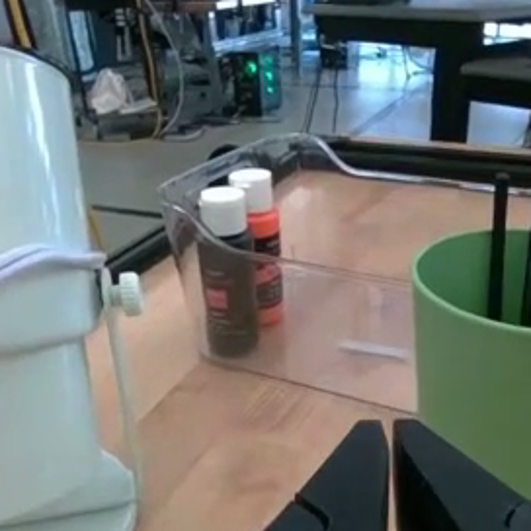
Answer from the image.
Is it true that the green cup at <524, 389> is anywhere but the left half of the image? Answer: yes
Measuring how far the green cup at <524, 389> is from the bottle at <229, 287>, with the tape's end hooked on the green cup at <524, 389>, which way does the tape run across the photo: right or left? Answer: left
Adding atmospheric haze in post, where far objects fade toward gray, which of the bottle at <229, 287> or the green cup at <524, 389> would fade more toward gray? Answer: the bottle
